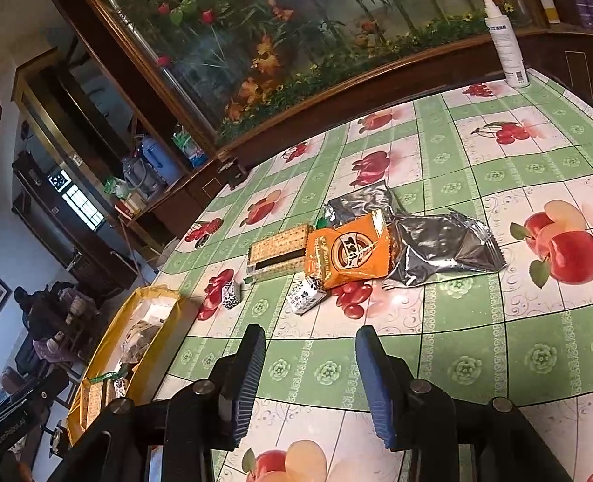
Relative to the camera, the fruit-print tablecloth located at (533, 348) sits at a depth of 0.12 metres.
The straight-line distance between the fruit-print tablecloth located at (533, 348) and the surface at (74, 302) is 3.70 metres.
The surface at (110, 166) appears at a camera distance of 1.91 metres.
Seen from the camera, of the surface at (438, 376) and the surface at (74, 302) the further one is the surface at (74, 302).
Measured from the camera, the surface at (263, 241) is 0.34 metres away.
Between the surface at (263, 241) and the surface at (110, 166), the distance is 2.23 metres.
